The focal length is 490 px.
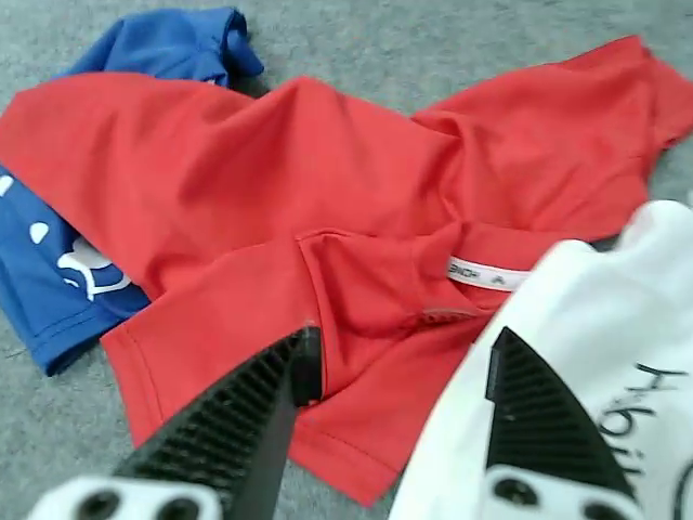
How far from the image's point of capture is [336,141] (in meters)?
0.24

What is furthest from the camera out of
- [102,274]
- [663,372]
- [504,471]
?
[102,274]

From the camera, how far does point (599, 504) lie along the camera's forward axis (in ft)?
0.24

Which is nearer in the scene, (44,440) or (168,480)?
(168,480)

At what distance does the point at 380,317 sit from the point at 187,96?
5.59 inches

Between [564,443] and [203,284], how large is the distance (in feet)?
0.53

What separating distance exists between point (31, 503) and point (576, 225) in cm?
28.3

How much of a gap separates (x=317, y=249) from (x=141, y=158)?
0.312 feet

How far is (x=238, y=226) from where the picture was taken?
0.23m

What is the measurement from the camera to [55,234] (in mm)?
233

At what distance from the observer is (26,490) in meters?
0.22

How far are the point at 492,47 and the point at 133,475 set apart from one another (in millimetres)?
296

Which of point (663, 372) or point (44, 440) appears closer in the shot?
point (663, 372)

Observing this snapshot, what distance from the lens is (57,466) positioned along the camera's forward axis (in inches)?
8.87

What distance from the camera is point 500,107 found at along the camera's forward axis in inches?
10.61

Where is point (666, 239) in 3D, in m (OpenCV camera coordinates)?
(0.137, -0.006, 0.204)

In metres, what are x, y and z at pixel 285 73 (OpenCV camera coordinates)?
(-0.031, -0.112, 0.305)

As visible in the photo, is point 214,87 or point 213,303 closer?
point 213,303

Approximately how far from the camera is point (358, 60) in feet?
0.99

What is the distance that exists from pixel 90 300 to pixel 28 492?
0.09 meters

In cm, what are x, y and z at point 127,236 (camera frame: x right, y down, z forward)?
(-9.3, -0.8, 22.2)

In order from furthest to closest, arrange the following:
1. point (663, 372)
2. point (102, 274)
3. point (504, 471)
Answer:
point (102, 274) > point (663, 372) > point (504, 471)

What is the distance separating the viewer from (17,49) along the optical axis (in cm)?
34.3
